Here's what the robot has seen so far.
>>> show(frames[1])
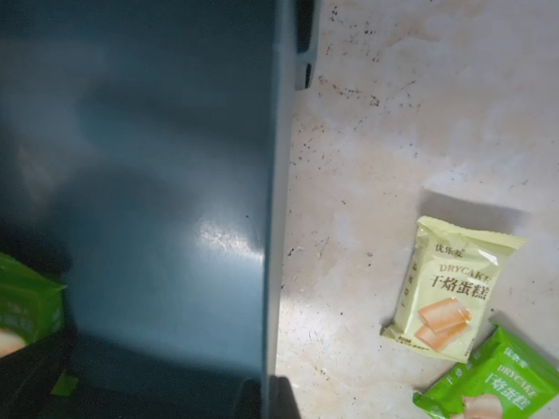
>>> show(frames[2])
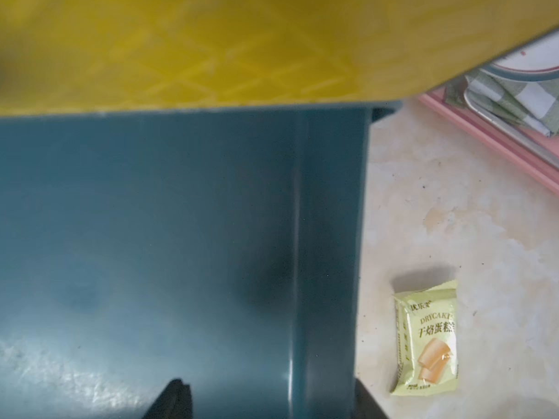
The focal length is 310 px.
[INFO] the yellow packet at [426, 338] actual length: 8 cm.
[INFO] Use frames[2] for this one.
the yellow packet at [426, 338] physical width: 4 cm.
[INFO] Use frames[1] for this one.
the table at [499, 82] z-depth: 16 cm.
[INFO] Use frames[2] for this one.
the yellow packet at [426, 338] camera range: 23 cm.
